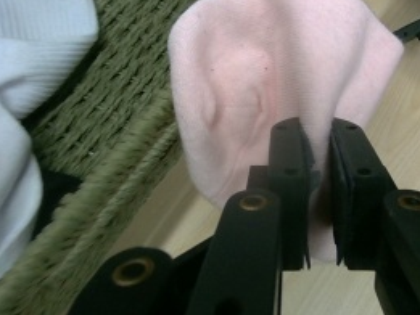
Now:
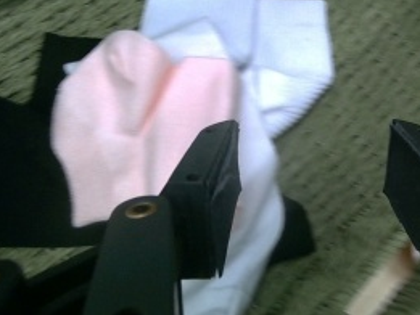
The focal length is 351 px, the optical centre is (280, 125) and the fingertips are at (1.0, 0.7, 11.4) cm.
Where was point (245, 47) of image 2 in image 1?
out of view
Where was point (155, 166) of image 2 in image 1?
out of view
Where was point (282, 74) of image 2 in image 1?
[22, 41]
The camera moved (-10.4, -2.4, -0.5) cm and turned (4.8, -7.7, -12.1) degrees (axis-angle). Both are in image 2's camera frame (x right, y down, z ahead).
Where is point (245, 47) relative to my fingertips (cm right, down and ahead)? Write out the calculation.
In image 1: out of view, so can't triangulate
Depth: about 21.4 cm
Right of the camera = (x - centre x) * depth / focal length = (245 - 280) * 21.4 / 351 = -2.1 cm
Down from the camera = (y - centre y) * depth / focal length = (47 - 125) * 21.4 / 351 = -4.8 cm
Offset = (right, down, depth) - fingertips = (-2.1, -4.8, 21.4) - (1.0, 0.7, 11.4) = (-3.1, -5.5, 10.0) cm
If I closed now, would that point be between the fingertips? no
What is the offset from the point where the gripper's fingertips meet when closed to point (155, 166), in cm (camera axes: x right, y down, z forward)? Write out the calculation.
In image 1: out of view, so can't triangulate
Depth: about 16.6 cm
Right of the camera = (x - centre x) * depth / focal length = (155 - 280) * 16.6 / 351 = -5.9 cm
Down from the camera = (y - centre y) * depth / focal length = (166 - 125) * 16.6 / 351 = 1.9 cm
Offset = (right, down, depth) - fingertips = (-5.9, 1.9, 16.6) - (1.0, 0.7, 11.4) = (-6.9, 1.2, 5.2) cm
If I closed now, would that point be between the fingertips? no
